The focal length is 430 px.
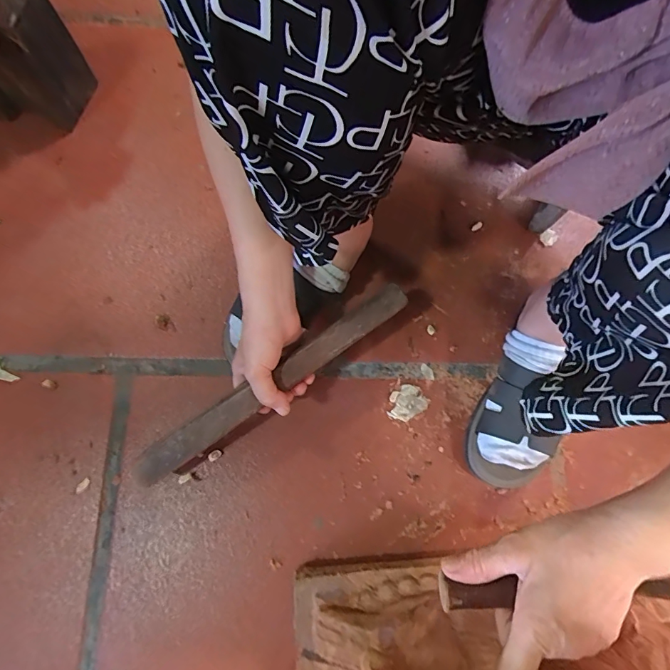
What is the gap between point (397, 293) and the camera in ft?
1.43

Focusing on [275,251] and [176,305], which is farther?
[176,305]

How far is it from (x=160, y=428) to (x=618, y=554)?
1.471ft

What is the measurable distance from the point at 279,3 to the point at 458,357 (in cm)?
44.5

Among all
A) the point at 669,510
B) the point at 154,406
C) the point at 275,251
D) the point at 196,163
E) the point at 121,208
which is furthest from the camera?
the point at 196,163

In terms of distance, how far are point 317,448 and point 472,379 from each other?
205 millimetres

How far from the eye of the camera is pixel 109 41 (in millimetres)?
617

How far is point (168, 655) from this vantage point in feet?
1.47

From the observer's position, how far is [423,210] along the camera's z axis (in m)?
0.57

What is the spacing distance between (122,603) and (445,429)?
399 millimetres

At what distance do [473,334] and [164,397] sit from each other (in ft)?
1.26

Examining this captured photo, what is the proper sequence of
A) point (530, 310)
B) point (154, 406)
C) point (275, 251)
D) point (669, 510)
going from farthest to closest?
point (154, 406) > point (530, 310) > point (275, 251) > point (669, 510)

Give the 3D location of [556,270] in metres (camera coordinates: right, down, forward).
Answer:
(0.289, -0.084, 0.563)

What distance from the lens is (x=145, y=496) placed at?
482mm

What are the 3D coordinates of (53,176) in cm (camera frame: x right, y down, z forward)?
(-36.9, -20.8, 56.4)

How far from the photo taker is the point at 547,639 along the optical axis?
10.52 inches

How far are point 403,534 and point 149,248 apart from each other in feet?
1.53

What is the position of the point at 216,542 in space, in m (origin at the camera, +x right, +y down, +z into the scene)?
(-0.132, 0.229, 0.475)

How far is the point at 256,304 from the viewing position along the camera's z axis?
403 mm

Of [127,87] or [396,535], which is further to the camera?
[127,87]

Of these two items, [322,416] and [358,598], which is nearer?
[358,598]

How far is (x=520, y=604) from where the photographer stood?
0.922 ft

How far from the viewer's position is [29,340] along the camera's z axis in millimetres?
517
